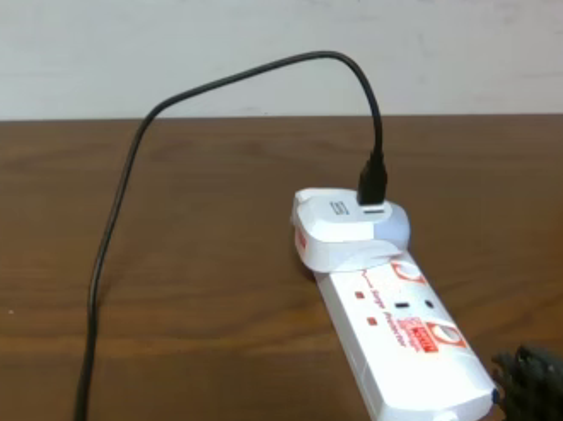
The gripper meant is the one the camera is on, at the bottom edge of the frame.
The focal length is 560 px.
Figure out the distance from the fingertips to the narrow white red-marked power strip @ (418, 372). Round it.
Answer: 0.22 metres
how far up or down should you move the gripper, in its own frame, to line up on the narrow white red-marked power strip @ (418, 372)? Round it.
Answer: 0.12 metres down
